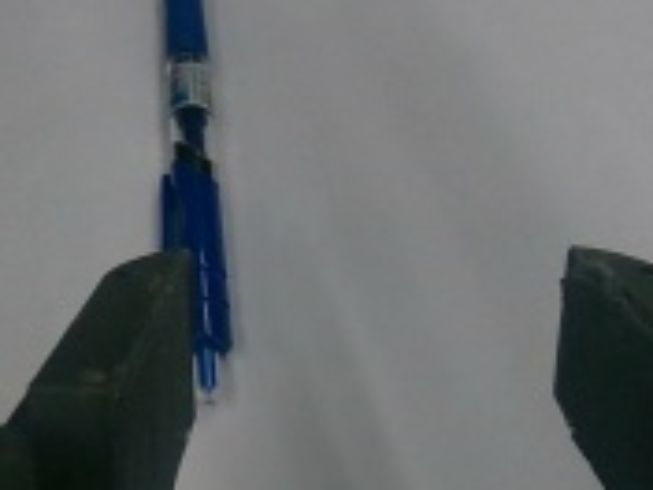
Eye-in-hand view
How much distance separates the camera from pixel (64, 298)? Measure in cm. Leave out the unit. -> 18
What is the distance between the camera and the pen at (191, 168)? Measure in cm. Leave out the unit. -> 20
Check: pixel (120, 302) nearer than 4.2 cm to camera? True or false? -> False
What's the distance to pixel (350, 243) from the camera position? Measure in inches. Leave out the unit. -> 7
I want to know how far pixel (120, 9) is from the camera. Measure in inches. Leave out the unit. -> 9
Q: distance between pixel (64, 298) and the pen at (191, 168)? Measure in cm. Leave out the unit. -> 4
